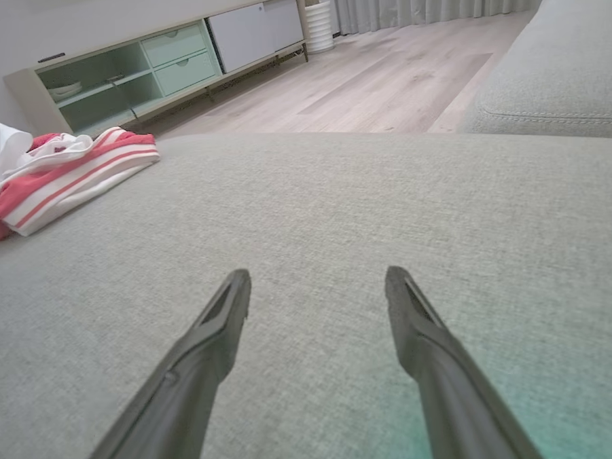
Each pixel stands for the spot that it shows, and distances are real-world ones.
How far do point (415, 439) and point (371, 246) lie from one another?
90mm

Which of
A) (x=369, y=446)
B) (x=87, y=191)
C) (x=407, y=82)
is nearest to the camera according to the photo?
(x=369, y=446)

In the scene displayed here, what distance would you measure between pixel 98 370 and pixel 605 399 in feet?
0.632

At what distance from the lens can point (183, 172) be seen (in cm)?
34.9

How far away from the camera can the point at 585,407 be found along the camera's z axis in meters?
0.086

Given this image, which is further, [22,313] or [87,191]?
[87,191]

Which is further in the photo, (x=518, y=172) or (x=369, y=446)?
(x=518, y=172)

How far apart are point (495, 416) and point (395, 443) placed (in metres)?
0.046

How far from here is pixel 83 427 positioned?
0.424 ft

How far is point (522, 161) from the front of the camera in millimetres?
207

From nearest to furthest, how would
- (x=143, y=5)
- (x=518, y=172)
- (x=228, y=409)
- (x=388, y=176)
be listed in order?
(x=228, y=409), (x=518, y=172), (x=388, y=176), (x=143, y=5)

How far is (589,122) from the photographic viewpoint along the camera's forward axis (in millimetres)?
345

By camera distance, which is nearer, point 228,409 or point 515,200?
point 228,409

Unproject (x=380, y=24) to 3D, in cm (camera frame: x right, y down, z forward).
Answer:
(73.2, -200.1, 337.0)

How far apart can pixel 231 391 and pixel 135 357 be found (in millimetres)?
58

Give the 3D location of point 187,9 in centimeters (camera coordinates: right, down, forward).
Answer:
(-77.3, -143.5, 226.3)

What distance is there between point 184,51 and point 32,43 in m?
0.725

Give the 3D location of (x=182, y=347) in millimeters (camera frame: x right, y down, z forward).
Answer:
(-29, 28, 76)

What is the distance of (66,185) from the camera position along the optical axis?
1.087ft

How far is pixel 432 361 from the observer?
0.073 metres

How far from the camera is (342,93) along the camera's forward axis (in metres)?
1.823

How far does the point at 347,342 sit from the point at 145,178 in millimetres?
322

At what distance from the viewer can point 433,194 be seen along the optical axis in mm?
194
